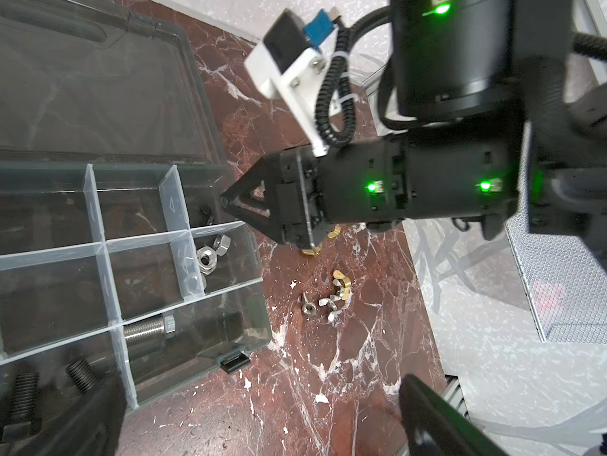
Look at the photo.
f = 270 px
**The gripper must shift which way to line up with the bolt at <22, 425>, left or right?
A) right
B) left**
B

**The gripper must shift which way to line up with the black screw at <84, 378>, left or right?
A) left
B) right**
A

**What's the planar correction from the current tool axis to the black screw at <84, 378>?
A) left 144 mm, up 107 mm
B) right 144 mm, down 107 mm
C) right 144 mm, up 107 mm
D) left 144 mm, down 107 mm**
D

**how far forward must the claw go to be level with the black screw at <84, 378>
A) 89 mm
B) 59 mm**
A

